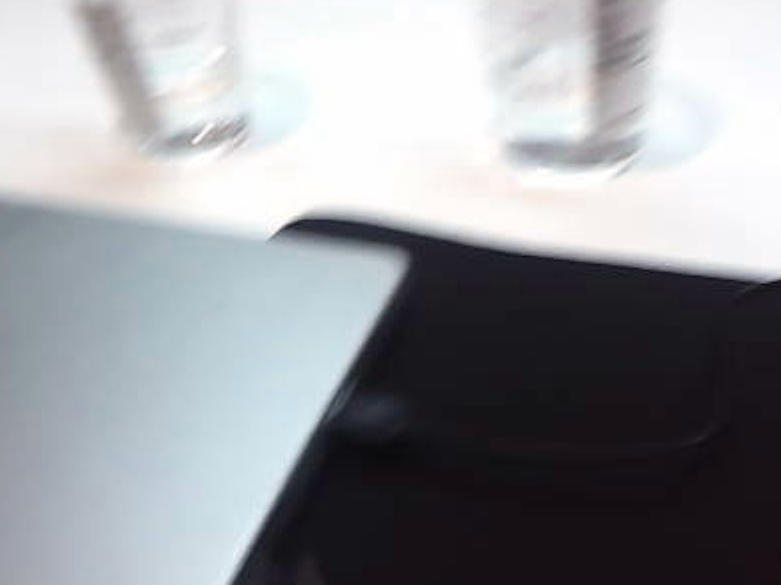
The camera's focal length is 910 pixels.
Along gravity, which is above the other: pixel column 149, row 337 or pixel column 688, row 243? Pixel column 149, row 337.
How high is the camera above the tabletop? 21.0 cm.
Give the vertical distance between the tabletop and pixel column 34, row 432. 2.5 cm.
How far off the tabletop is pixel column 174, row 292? 2.5 cm.
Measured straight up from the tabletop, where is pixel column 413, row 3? 0.0 cm.
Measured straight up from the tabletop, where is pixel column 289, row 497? 1.8 cm.
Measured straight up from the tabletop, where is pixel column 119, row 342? 2.5 cm.
